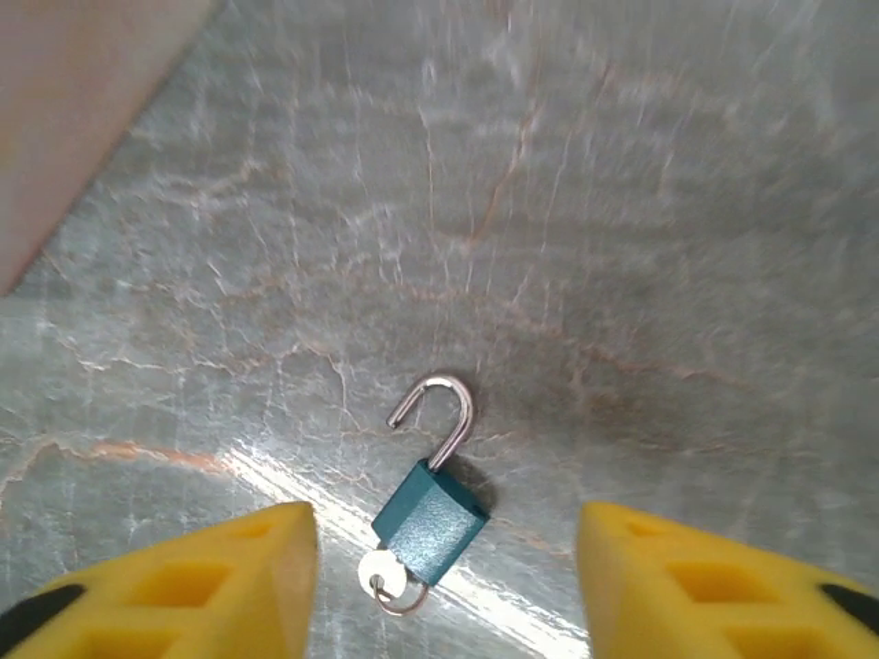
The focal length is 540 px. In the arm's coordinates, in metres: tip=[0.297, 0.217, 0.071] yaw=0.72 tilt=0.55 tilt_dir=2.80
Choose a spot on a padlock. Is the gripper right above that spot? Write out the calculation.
Padlock: at (429, 519)
Where the gripper would land: (505, 457)
Offset right in the image ≈ -0.018 m
Offset up in the image ≈ -0.015 m
Image right, in the arm's axes = (cos(yaw), sin(yaw)) = (cos(0.72), sin(0.72)) = (0.752, 0.659)
Image up, in the arm's axes = (-sin(yaw), cos(yaw)) = (-0.659, 0.752)
Move = offset right · image right + offset up · image up = -0.018 · (0.752, 0.659) + (-0.015) · (-0.659, 0.752) = (-0.004, -0.023) m
New position = tip + move = (0.297, 0.217) + (-0.004, -0.023) = (0.293, 0.194) m
Distance to move = √((-0.004)² + (-0.023)²) = 0.023 m
Lined up (within 0.02 m)? 0.023 ≥ 0.02, so no
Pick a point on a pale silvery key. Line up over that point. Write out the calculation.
Pale silvery key: at (385, 578)
Where the gripper would land: (505, 457)
Offset right in the image ≈ -0.034 m
Offset up in the image ≈ -0.036 m
Image right, in the arm's axes = (cos(yaw), sin(yaw)) = (cos(0.72), sin(0.72)) = (0.752, 0.659)
Image up, in the arm's axes = (-sin(yaw), cos(yaw)) = (-0.659, 0.752)
Move = offset right · image right + offset up · image up = -0.034 · (0.752, 0.659) + (-0.036) · (-0.659, 0.752) = (-0.002, -0.049) m
New position = tip + move = (0.297, 0.217) + (-0.002, -0.049) = (0.295, 0.168) m
Distance to move = √((-0.002)² + (-0.049)²) = 0.049 m
Lined up before moving (within 0.02 m)? 0.049 ≥ 0.02, so no
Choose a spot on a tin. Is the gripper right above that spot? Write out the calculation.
Tin: at (83, 110)
Where the gripper would land: (505, 457)
Offset right in the image ≈ -0.143 m
Offset up in the image ≈ 0.110 m
Image right, in the arm's axes = (cos(yaw), sin(yaw)) = (cos(0.72), sin(0.72)) = (0.752, 0.659)
Image up, in the arm's axes = (-sin(yaw), cos(yaw)) = (-0.659, 0.752)
Move = offset right · image right + offset up · image up = -0.143 · (0.752, 0.659) + 0.110 · (-0.659, 0.752) = (-0.180, -0.012) m
New position = tip + move = (0.297, 0.217) + (-0.180, -0.012) = (0.117, 0.205) m
Distance to move = √((-0.180)² + (-0.012)²) = 0.180 m
Lined up (within 0.02 m)? 0.180 ≥ 0.02, so no
